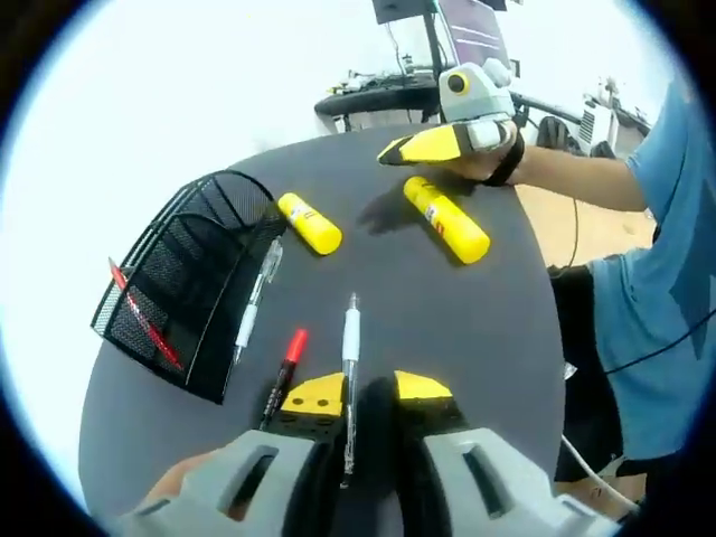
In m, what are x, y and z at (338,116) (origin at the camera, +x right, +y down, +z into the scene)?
(-0.132, -0.827, 1.098)

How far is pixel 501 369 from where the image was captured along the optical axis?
4.93 inches

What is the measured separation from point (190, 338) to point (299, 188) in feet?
0.853

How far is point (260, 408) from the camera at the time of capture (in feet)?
0.465

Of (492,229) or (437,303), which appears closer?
(437,303)

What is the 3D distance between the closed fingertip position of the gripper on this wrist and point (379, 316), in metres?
0.054

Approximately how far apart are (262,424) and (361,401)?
7.3cm

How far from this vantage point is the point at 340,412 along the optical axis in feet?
0.247

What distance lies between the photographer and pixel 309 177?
1.184 ft

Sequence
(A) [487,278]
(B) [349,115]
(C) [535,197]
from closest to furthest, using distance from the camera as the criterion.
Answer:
(A) [487,278] < (B) [349,115] < (C) [535,197]

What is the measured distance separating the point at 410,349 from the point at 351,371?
42 millimetres

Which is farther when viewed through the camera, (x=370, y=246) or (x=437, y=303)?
(x=370, y=246)

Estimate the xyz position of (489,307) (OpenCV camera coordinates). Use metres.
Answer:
(0.094, 0.029, 0.156)

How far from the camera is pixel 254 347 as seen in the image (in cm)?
17.9

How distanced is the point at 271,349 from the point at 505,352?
0.575 feet

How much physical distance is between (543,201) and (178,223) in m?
1.792

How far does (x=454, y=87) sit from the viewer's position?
186 millimetres

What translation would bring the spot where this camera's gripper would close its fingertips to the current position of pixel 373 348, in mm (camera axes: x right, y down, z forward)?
(10, 5, 34)

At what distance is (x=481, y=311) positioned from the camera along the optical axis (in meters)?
0.156

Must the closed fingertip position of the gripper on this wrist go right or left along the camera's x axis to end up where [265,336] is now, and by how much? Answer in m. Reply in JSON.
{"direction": "left", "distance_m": 0.080}

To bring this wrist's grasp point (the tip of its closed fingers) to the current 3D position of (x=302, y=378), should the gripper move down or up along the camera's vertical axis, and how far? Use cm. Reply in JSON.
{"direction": "down", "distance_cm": 2.9}

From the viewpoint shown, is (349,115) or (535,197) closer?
(349,115)

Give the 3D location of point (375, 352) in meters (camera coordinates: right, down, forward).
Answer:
(0.009, 0.058, 0.156)

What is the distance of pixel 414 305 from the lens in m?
0.173

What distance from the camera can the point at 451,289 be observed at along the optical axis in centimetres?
17.4

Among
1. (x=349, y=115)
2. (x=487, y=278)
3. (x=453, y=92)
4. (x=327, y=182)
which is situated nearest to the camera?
(x=487, y=278)

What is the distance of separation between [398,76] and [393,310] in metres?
1.673
